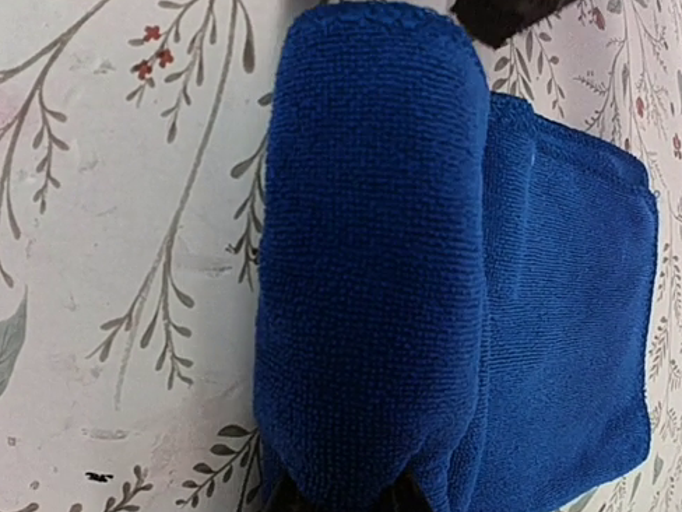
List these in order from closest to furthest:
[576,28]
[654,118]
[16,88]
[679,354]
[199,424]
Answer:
[16,88] → [199,424] → [576,28] → [654,118] → [679,354]

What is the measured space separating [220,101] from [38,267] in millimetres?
52

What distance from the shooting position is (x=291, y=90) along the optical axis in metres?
0.080

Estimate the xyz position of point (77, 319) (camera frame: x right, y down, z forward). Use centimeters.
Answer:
(-5.3, 1.3, 8.6)

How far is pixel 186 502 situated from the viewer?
10.0 centimetres

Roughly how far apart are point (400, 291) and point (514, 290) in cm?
7.4

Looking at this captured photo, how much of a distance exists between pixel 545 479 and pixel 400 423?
0.119m

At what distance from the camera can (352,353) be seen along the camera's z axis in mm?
76

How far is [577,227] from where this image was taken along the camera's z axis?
154 mm

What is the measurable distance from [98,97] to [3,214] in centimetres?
3.1

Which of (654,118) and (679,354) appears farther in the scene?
(679,354)

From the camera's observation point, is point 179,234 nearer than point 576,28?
Yes

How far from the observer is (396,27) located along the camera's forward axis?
73mm

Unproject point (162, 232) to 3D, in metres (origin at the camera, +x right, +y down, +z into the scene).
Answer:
(-0.037, -0.005, 0.094)

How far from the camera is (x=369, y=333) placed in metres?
0.076

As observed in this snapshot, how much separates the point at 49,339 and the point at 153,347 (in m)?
0.022

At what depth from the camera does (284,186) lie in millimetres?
80

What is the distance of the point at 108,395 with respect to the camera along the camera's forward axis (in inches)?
3.54

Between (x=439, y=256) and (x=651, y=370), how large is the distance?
232mm

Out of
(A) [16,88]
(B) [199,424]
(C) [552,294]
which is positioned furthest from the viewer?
(C) [552,294]

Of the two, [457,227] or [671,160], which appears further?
[671,160]

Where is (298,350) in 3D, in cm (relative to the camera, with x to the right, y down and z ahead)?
(-0.7, 1.6, 7.7)

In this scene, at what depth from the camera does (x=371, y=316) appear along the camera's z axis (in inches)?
2.99
